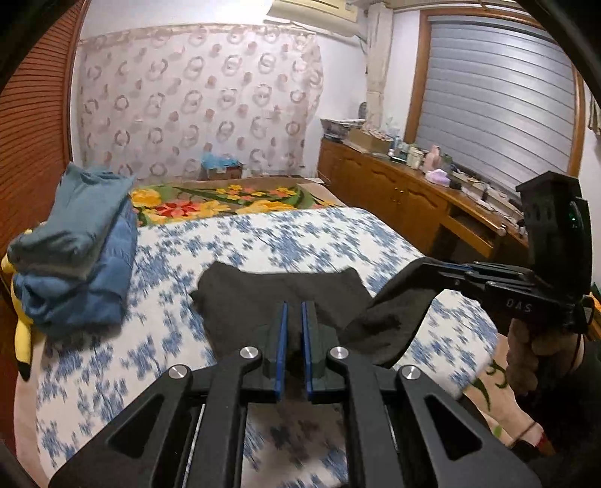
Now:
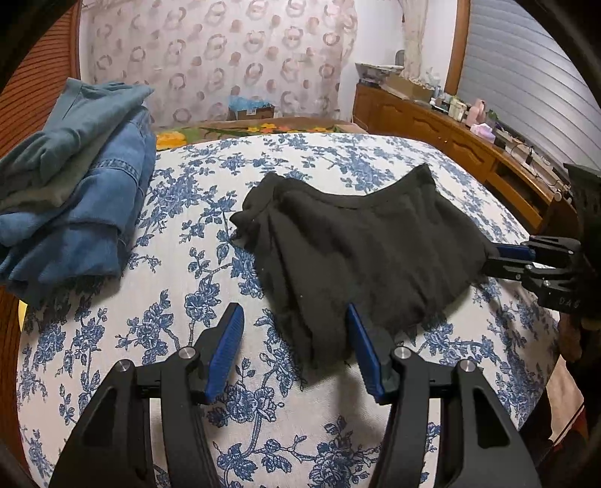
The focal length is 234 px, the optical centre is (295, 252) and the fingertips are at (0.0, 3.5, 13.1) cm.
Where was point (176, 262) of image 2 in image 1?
[155, 318]
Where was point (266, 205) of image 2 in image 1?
[210, 284]
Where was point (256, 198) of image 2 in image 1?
[206, 278]
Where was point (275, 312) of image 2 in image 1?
[213, 350]
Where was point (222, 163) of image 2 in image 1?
[186, 245]
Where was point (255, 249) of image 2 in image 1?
[203, 313]
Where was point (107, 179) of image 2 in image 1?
[112, 264]
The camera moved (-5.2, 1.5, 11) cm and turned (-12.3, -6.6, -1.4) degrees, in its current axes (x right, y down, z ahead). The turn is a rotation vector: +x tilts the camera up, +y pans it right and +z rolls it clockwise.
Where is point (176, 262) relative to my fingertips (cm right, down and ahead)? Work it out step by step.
In image 1: (155, 318)
Lens distortion: too large to triangulate
Depth: about 16.3 cm
Right of the camera: about -9.1 cm
Down from the camera: about 0.8 cm
From the fingertips = (right, down, depth) - fingertips = (-9.1, 0.8, 16.3) - (0.0, 3.5, 13.1) = (-9.1, -2.7, 3.2) cm
Would closing now pinch that exact spot? no
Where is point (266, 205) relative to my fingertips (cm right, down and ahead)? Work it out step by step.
In image 1: (210, 284)
Lens distortion: too large to triangulate
Depth: about 17.7 cm
Right of the camera = (x - centre x) * depth / focal length = (266 - 295) * 17.7 / 234 = -2.2 cm
Down from the camera = (y - centre y) * depth / focal length = (205 - 252) * 17.7 / 234 = -3.6 cm
From the fingertips = (right, down, depth) - fingertips = (-2.2, -3.6, 17.7) - (0.0, 3.5, 13.1) = (-2.2, -7.1, 4.6) cm
Would closing now pinch that exact spot? no
